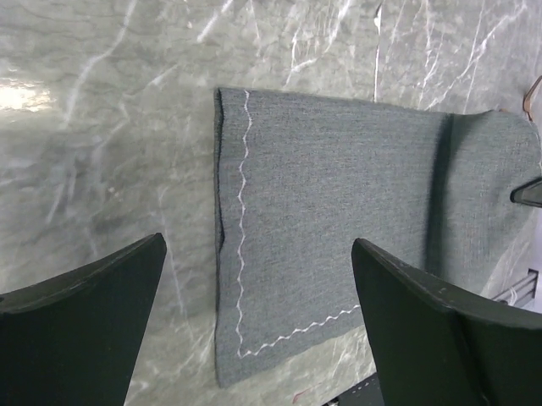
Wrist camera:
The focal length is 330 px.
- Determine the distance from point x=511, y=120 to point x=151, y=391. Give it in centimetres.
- approx 46.5 centimetres
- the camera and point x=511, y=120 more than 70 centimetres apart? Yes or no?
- no
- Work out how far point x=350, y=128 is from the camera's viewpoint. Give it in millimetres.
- 325 millimetres from the camera.
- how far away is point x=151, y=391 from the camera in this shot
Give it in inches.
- 9.8 inches, roughly.
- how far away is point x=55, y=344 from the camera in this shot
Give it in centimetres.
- Its depth is about 7.6 centimetres.
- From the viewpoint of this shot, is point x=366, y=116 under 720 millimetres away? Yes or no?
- yes
